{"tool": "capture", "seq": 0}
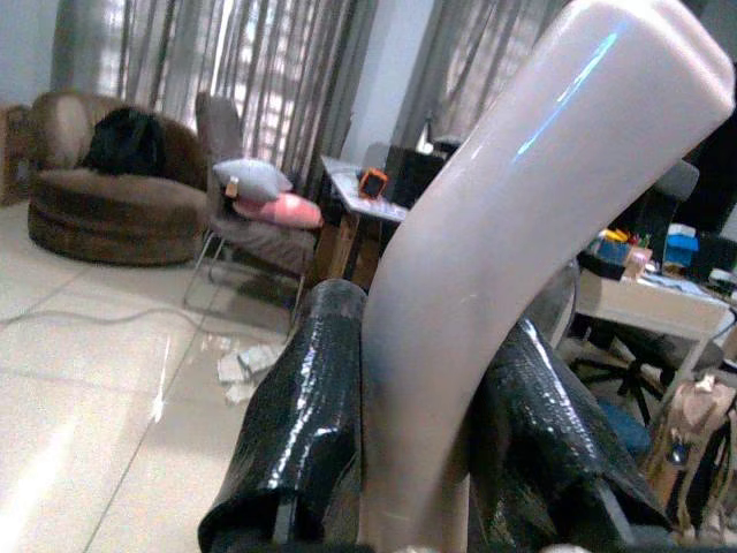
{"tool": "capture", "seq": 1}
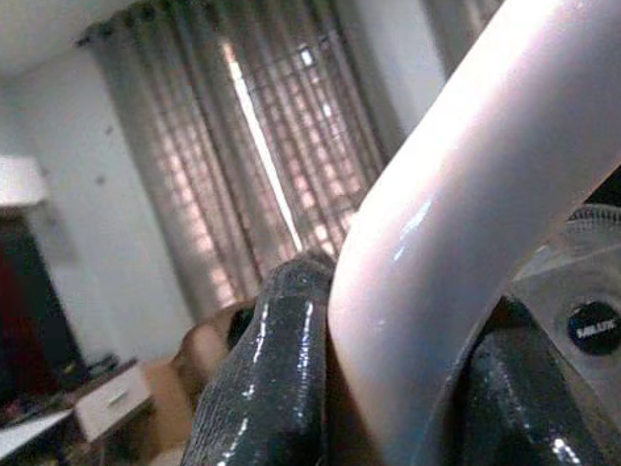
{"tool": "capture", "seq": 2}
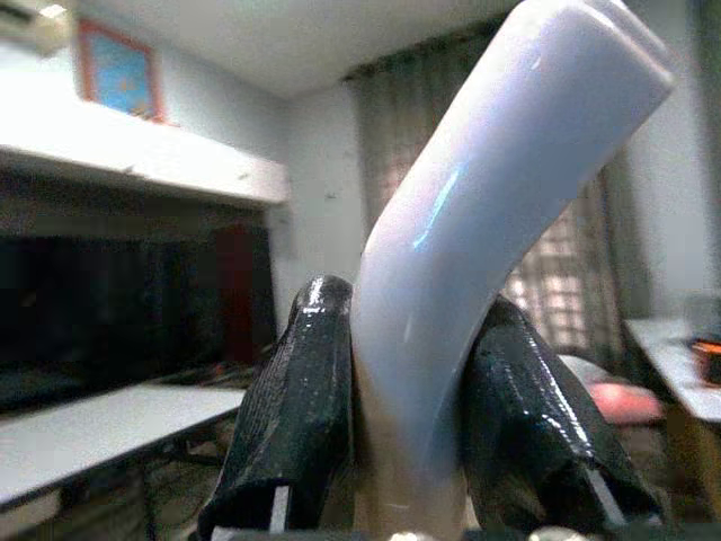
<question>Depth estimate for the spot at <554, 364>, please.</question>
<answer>Around 0.064 metres.</answer>
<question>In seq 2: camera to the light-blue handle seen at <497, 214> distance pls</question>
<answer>Around 0.062 metres.</answer>
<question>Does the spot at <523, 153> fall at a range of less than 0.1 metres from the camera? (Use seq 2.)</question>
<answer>Yep.</answer>
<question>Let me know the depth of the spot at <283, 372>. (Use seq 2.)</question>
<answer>Around 0.061 metres.</answer>
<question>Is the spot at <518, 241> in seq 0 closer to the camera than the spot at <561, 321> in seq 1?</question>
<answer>Yep.</answer>
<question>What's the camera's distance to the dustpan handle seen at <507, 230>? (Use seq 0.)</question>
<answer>Around 0.061 metres.</answer>
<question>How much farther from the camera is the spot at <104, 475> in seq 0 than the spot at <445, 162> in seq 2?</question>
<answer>0.912 metres.</answer>
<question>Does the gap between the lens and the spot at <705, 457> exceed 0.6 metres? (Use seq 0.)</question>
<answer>Yep.</answer>
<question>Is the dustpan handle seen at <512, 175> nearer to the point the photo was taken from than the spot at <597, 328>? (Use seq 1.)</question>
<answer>Yep.</answer>
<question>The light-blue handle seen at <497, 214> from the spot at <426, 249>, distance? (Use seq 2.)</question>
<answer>Around 0.011 metres.</answer>
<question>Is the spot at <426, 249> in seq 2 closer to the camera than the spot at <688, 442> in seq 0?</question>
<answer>Yep.</answer>
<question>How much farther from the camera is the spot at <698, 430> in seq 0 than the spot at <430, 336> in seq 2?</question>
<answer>1.206 metres.</answer>
